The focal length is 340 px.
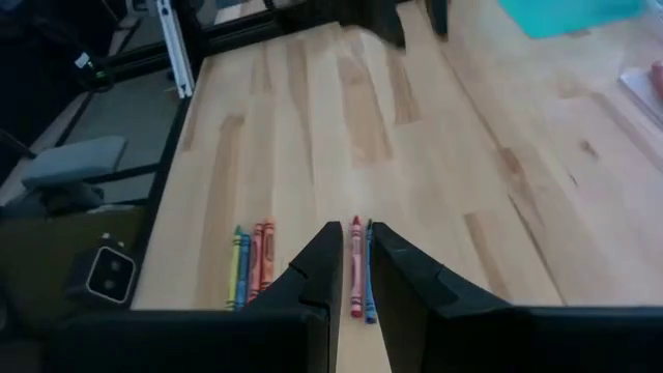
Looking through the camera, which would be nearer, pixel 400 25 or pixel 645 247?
pixel 400 25

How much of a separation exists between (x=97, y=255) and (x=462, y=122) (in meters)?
0.38

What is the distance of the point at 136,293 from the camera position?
32.5cm

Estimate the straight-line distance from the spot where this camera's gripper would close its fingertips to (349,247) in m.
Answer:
0.20

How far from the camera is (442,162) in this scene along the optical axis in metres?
0.33

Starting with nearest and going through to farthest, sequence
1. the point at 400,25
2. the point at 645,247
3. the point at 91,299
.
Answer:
the point at 400,25 < the point at 645,247 < the point at 91,299

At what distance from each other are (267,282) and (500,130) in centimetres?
27.3

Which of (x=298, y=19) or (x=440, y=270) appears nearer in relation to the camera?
(x=440, y=270)

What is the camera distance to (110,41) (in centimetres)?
287.9

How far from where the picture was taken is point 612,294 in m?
0.23

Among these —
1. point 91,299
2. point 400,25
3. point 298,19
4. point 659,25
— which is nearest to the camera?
point 400,25

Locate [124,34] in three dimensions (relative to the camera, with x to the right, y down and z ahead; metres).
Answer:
(-1.800, -1.336, 2.969)

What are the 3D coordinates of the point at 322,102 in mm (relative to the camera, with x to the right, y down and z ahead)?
(-6, -107, 437)

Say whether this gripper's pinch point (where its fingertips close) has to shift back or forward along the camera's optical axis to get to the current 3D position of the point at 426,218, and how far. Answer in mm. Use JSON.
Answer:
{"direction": "forward", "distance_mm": 192}

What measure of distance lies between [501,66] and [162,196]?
0.43m

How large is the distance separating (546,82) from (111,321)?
0.44 metres

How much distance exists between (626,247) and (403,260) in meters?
0.27

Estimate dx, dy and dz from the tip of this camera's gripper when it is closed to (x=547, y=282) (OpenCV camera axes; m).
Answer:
(0.151, 0.053, 0.136)

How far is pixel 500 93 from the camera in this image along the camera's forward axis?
0.37 meters

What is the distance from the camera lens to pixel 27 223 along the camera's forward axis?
0.64m

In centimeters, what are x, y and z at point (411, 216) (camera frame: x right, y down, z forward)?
(7.7, 2.8, 30.6)

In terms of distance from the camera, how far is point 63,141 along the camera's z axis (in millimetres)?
2171

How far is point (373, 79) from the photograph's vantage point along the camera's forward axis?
0.44 metres

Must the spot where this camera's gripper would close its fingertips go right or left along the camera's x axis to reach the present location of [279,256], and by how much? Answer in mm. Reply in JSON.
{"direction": "left", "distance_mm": 55}

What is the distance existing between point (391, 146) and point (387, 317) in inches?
11.46

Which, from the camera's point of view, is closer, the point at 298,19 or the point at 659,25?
the point at 659,25

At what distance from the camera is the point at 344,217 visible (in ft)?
1.06
